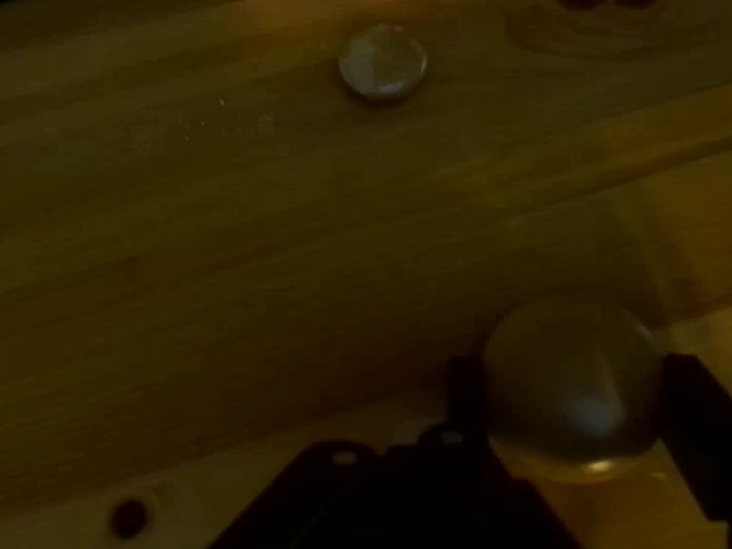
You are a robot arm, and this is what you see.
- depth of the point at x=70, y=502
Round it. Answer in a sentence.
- It's 18 cm away.
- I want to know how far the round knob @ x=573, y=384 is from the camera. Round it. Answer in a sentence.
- The round knob @ x=573, y=384 sits about 15 cm away.
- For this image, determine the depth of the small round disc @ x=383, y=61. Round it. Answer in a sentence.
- The depth is 36 cm.
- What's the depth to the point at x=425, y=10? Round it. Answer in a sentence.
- It's roughly 39 cm from the lens.
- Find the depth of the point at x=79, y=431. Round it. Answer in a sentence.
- That's 18 cm.
